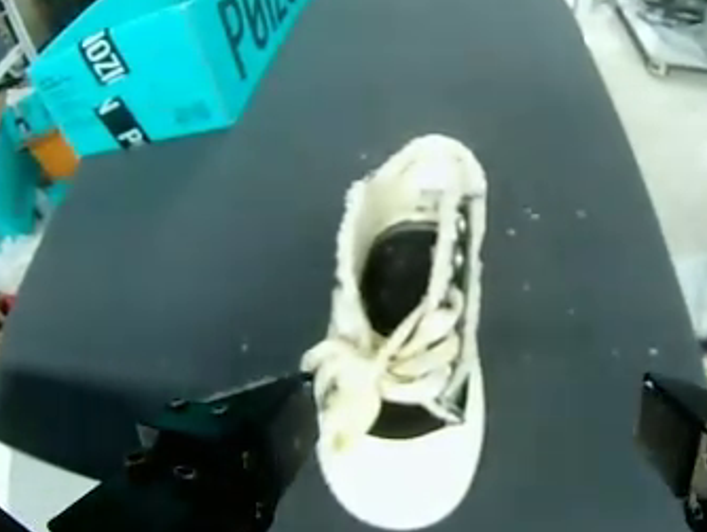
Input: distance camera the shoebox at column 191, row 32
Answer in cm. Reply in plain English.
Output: From where the picture was taken, the shoebox at column 191, row 32 is about 37.5 cm away.
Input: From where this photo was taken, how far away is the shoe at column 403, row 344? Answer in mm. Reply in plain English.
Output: From where the picture was taken, the shoe at column 403, row 344 is about 211 mm away.
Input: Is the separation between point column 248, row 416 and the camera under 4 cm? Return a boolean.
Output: False
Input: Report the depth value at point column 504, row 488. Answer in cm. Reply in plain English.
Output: In camera coordinates, point column 504, row 488 has a depth of 23.0 cm.
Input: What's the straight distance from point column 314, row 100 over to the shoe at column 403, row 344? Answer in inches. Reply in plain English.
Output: The vector from point column 314, row 100 to the shoe at column 403, row 344 has a length of 13.4 in.
